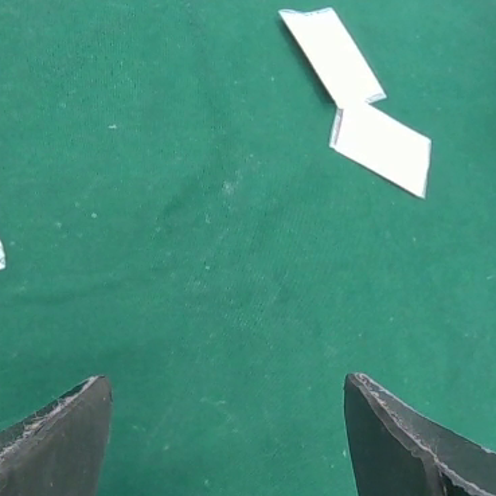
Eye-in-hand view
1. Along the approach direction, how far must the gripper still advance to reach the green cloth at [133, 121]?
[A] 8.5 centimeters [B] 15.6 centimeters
[B] 15.6 centimeters
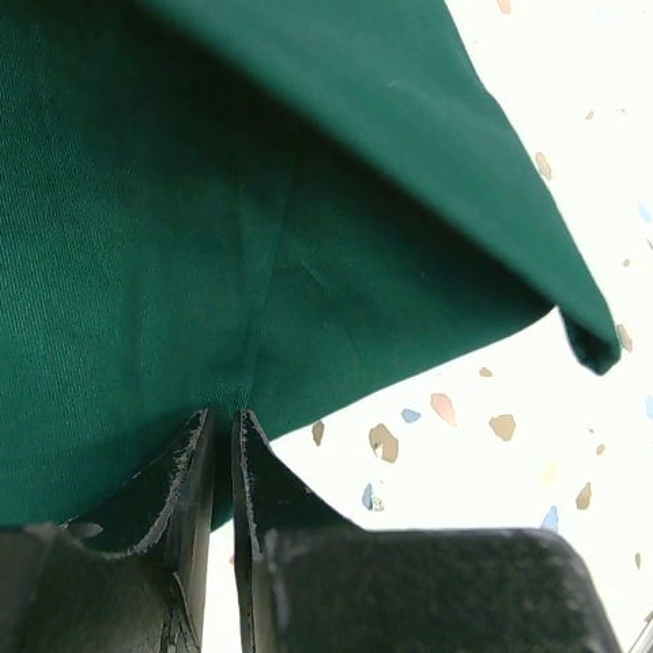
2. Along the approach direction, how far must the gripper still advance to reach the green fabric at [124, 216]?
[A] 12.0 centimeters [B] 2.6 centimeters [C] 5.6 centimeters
[C] 5.6 centimeters
